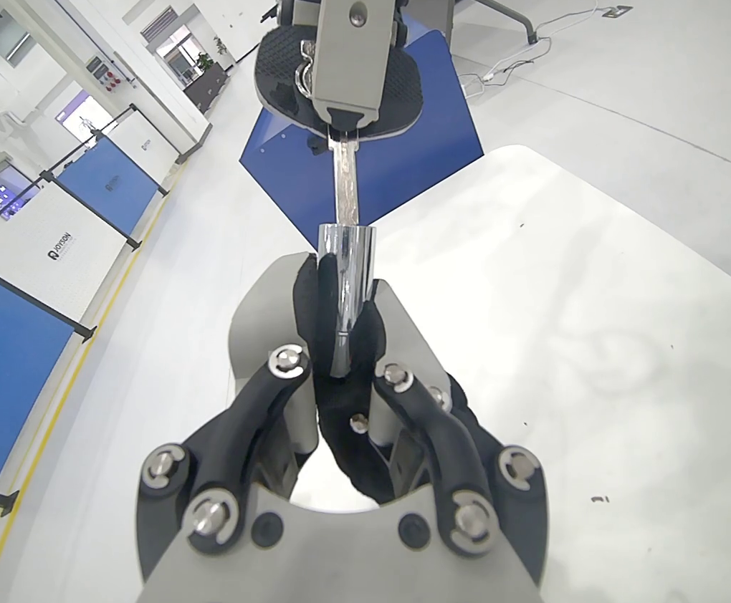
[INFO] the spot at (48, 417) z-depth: 2.35 m.
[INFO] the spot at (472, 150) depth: 0.64 m.
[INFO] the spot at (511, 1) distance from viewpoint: 2.63 m.
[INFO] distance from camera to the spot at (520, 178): 0.53 m.
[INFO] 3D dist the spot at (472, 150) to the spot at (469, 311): 0.37 m.
